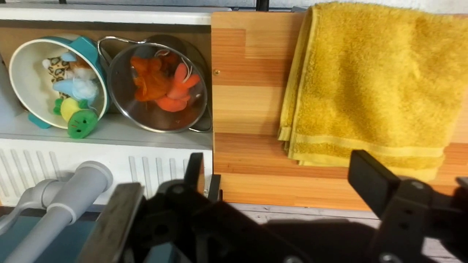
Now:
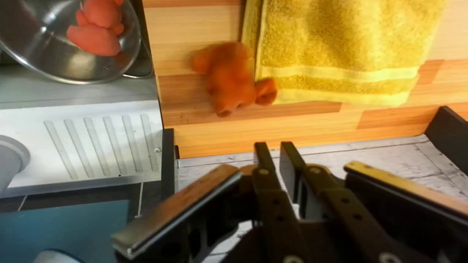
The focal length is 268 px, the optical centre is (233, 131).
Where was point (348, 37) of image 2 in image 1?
[370, 117]
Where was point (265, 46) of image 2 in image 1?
[300, 118]
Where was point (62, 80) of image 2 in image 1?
[146, 128]
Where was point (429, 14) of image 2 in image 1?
[447, 104]
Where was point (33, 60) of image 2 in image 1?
[130, 113]
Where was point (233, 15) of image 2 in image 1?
[276, 94]
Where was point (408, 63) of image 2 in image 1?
[431, 143]
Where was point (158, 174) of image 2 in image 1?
hidden
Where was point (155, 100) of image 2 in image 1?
[210, 151]
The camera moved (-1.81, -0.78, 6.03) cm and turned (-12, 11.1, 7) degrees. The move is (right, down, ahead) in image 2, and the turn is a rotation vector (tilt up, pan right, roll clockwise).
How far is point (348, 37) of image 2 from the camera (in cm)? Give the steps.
In image 1: (370, 117)
Lens distortion: small
Corrected for the turn = (370, 117) rotated by (12, -11.1, -7) degrees = (308, 49)
Shift in x = 308 - 348 = -40 px
Pixels from centre = 308 - 233 = 75 px
Depth = (focal length * move right - pixels from centre * move ahead) / shift = (268 * (-1.81) - 75 * 6.03) / (-40) = (-485.08 - 452.25) / (-40) = -937.33 / (-40) = 23.4 cm
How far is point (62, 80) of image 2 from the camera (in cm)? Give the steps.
In image 1: (146, 128)
Lens distortion: small
Corrected for the turn = (146, 128) rotated by (12, -11.1, -7) degrees = (78, 83)
Shift in x = 78 - 62 = 16 px
Pixels from centre = 78 - 233 = -155 px
Depth = (focal length * move right - pixels from centre * move ahead) / shift = (268 * (-1.81) - (-155) * 6.03) / 16 = (-485.08 - (-934.65)) / 16 = 449.57 / 16 = 28.1 cm
